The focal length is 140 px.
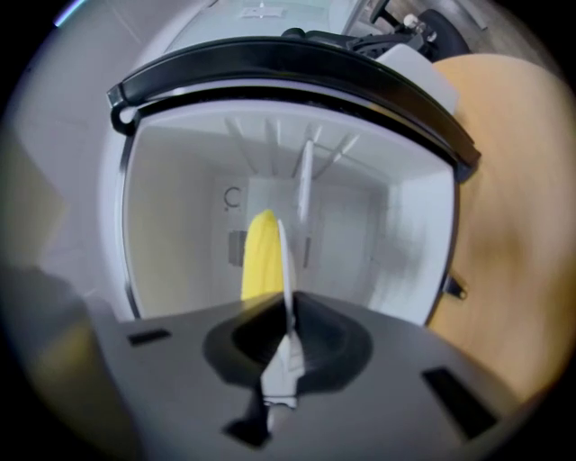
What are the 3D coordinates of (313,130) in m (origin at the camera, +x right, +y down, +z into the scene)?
(0.022, -0.093, 0.112)

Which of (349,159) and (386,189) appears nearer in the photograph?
(349,159)

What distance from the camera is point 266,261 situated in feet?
0.425

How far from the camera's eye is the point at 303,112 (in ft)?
0.305

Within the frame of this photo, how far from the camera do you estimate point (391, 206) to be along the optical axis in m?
0.242

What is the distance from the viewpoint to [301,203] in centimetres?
14.9

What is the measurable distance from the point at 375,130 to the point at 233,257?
33.4 centimetres

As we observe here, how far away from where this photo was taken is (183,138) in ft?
0.370

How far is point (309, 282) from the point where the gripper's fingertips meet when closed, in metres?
0.237

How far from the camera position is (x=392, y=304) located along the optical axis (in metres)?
0.209

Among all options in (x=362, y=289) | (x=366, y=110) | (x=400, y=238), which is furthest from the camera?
(x=362, y=289)

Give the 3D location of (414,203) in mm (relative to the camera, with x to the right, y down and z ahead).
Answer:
(217, -41, 186)

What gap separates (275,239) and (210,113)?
0.437 ft

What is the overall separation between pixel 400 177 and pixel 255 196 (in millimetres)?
284

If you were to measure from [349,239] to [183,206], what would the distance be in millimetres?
348

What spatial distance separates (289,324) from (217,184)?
0.980 feet

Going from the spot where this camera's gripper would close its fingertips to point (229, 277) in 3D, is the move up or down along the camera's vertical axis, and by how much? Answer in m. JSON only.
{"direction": "down", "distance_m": 0.070}

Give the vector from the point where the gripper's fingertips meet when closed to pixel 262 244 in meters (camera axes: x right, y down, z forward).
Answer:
(-0.021, -0.036, 0.026)

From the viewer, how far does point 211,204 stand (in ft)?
0.897

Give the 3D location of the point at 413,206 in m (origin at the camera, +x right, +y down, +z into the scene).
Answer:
(0.216, -0.036, 0.188)

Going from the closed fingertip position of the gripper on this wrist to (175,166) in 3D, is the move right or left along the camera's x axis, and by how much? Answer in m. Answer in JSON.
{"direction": "left", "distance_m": 0.151}

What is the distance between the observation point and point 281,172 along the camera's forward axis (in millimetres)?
247

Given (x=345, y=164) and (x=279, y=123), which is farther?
(x=345, y=164)

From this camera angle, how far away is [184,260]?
0.187 m

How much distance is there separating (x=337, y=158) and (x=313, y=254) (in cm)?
21.8

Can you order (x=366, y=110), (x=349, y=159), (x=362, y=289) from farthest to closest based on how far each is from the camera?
1. (x=362, y=289)
2. (x=349, y=159)
3. (x=366, y=110)

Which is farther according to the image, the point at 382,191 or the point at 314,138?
the point at 382,191
